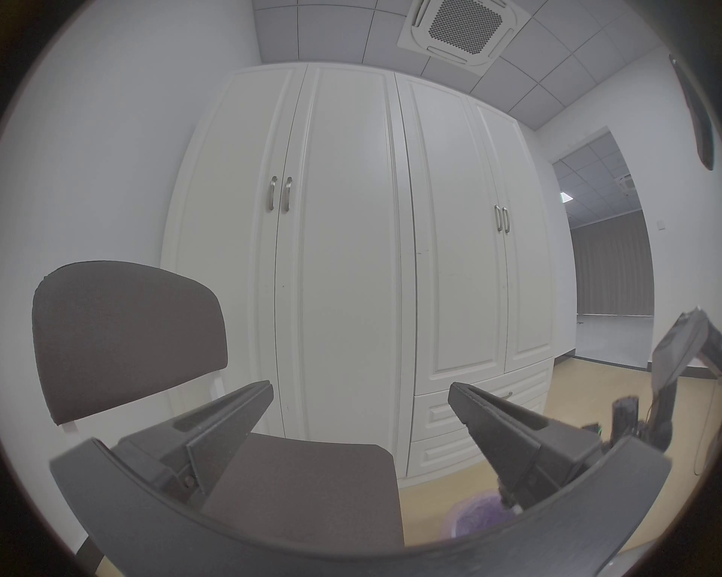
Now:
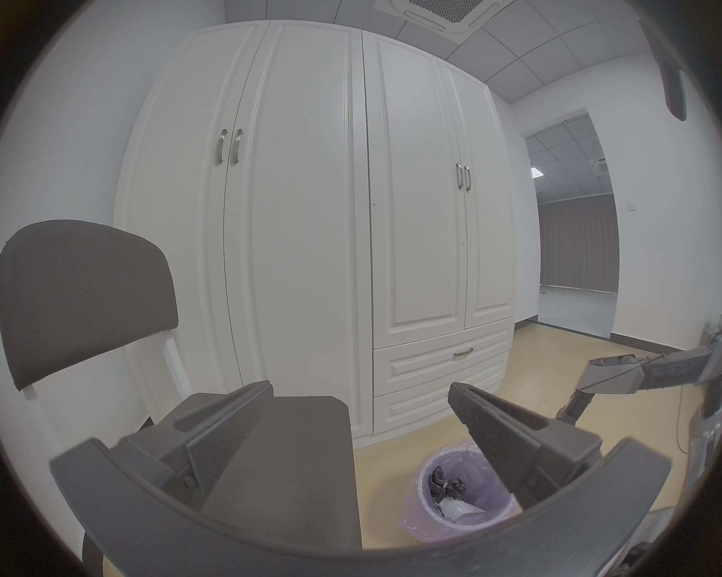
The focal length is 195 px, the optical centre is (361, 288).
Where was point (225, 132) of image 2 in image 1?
[275, 179]
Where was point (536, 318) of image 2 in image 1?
[574, 352]
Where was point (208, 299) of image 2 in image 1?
[256, 342]
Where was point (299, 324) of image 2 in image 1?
[345, 370]
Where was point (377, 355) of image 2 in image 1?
[418, 401]
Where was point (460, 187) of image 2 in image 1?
[500, 230]
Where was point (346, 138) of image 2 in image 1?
[390, 187]
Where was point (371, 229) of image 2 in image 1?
[417, 278]
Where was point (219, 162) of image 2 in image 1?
[270, 210]
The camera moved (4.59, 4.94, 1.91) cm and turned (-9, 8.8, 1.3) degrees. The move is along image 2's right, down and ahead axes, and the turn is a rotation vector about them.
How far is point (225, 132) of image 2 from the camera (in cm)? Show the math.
Same point in image 1: (275, 179)
Lens distortion: too large to triangulate
Depth: about 37.7 cm
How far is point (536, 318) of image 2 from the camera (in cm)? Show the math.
Same point in image 1: (574, 352)
Lens distortion: too large to triangulate
Depth: about 196.0 cm
